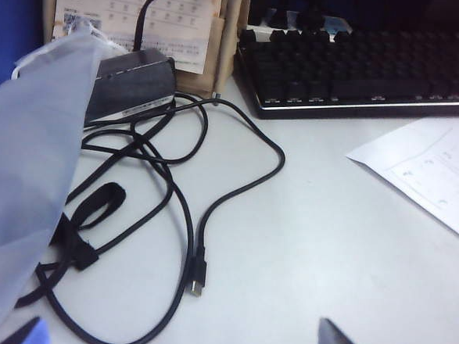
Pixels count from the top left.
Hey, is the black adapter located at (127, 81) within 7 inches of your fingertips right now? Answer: no
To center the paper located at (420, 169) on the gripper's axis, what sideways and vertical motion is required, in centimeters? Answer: 19.7 centimeters right and 7.2 centimeters down
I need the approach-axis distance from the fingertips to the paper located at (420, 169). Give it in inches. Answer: approx. 9.1 inches
